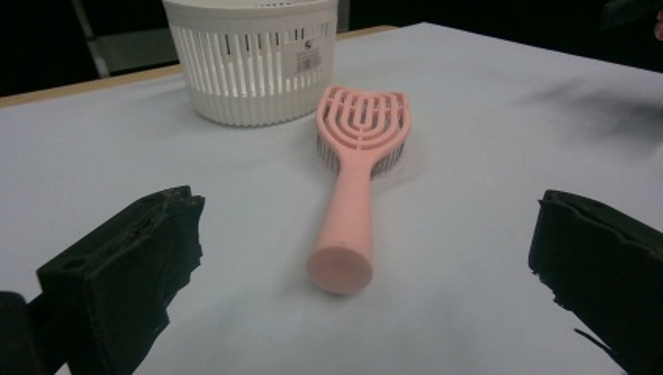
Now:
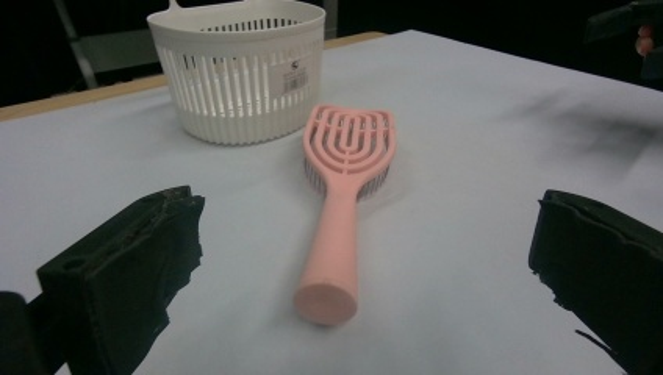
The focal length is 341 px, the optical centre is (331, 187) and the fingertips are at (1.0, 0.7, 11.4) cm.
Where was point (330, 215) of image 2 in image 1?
[344, 187]
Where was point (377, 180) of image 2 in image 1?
[391, 158]
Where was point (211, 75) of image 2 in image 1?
[225, 54]
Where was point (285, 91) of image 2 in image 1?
[298, 71]
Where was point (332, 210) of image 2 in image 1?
[346, 183]
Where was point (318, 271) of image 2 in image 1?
[333, 235]
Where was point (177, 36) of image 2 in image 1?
[192, 13]
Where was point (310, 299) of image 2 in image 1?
[324, 265]
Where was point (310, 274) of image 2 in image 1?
[324, 238]
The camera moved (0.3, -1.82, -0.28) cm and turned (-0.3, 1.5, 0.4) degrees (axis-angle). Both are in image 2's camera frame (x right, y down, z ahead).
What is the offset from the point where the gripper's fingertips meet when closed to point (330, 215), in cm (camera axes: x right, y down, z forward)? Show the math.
In image 1: (344, 187)
Lens distortion: small
Corrected for the turn = (344, 187) rotated by (0.3, -1.5, -0.4) degrees = (335, 185)
Disparity in y = 185 - 215 = -30 px
Pixels from centre = 185 - 187 = -2 px
Depth = (focal length * move down - pixels from centre * move ahead) / disparity = (341 * (-1.82) - (-2) * (-0.28)) / (-30) = (-620.62 - 0.56) / (-30) = -621.18 / (-30) = 20.7 cm
Right of the camera = (x - centre x) * depth / focal length = (330 - 331) * 20.7 / 341 = -0.1 cm
Down from the camera = (y - centre y) * depth / focal length = (215 - 187) * 20.7 / 341 = 1.7 cm
From the fingertips = (right, down, depth) - fingertips = (-0.1, 1.7, 20.7) - (1.0, 0.7, 11.4) = (-1.1, 1.0, 9.3) cm
If I closed now, would that point be between the fingertips? no
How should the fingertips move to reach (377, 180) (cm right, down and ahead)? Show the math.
In image 1: (391, 158)
Lens distortion: small
Corrected for the turn = (391, 158) rotated by (0.3, -1.5, -0.4) degrees = (382, 156)
Disparity in y = 156 - 180 = -24 px
Pixels from centre = 156 - 187 = -31 px
Depth = (focal length * move down - pixels from centre * move ahead) / disparity = (341 * (-1.82) - (-31) * (-0.28)) / (-24) = (-620.62 - 8.68) / (-24) = -629.3 / (-24) = 26.2 cm
Right of the camera = (x - centre x) * depth / focal length = (377 - 331) * 26.2 / 341 = 3.5 cm
Down from the camera = (y - centre y) * depth / focal length = (180 - 187) * 26.2 / 341 = -0.5 cm
From the fingertips = (right, down, depth) - fingertips = (3.5, -0.5, 26.2) - (1.0, 0.7, 11.4) = (2.5, -1.2, 14.8) cm
If I closed now, would that point be between the fingertips? no
